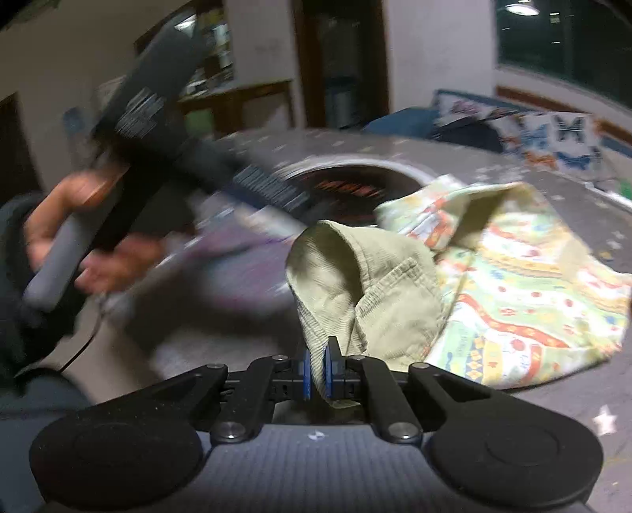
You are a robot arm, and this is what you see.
Question: between the spot at pixel (437, 66) and the spot at pixel (339, 60) which is further from camera
(A) the spot at pixel (437, 66) (B) the spot at pixel (339, 60)
Answer: B

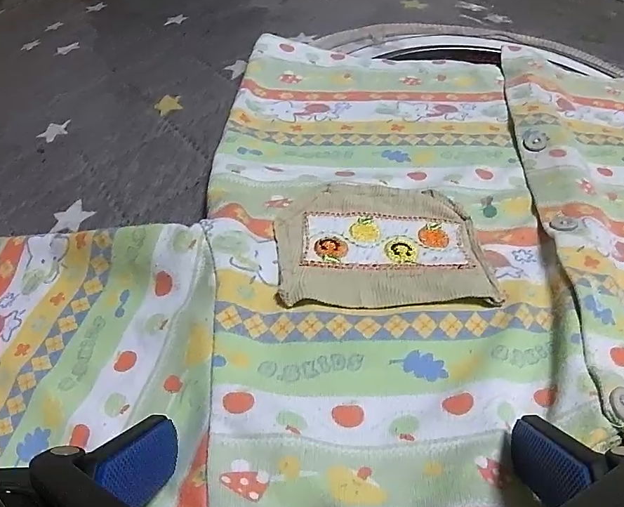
Question: between the spot at pixel (611, 51) and the spot at pixel (379, 473) which is further from camera
(A) the spot at pixel (611, 51) (B) the spot at pixel (379, 473)
Answer: A

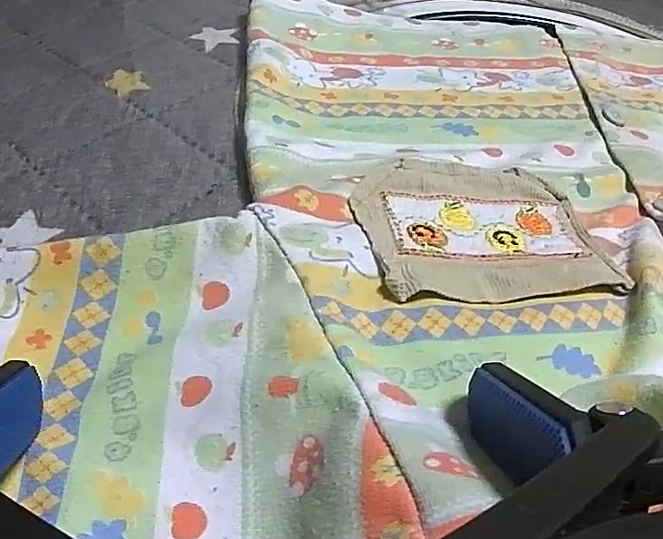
Question: between the spot at pixel (118, 349) and the spot at pixel (304, 484) which is further from camera
(A) the spot at pixel (118, 349) (B) the spot at pixel (304, 484)
Answer: A

